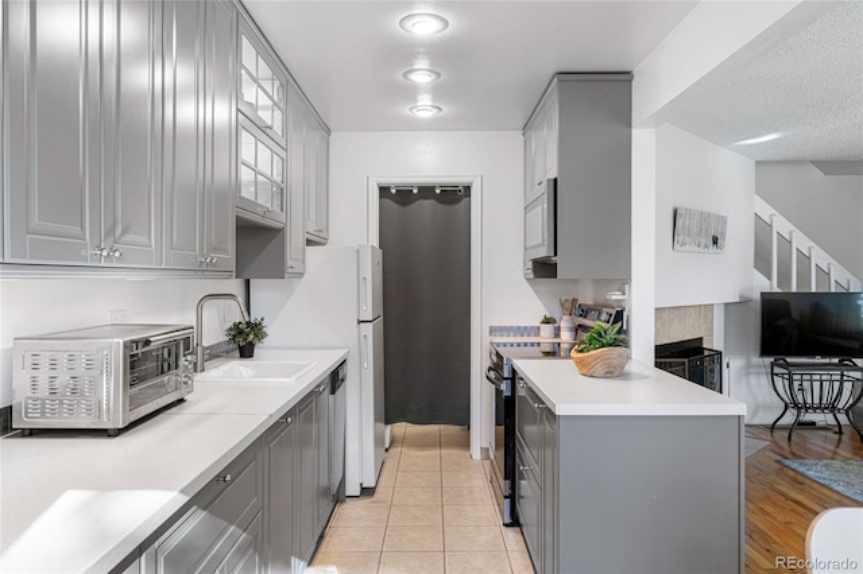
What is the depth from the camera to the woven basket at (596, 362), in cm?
250.4
